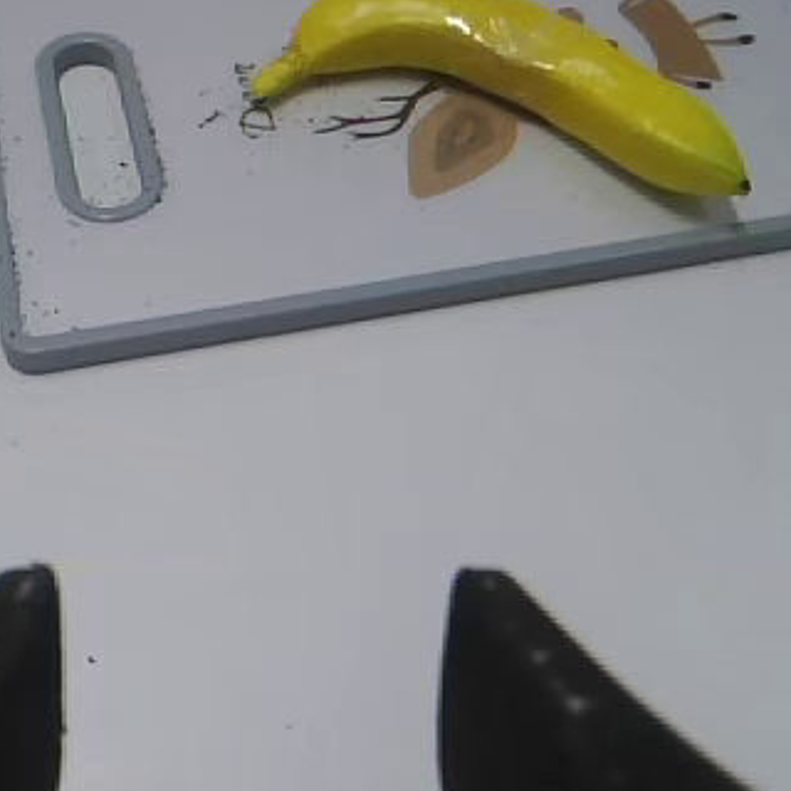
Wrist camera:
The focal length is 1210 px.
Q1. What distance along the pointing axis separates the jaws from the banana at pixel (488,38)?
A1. 0.373 m

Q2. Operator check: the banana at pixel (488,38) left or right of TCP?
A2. right

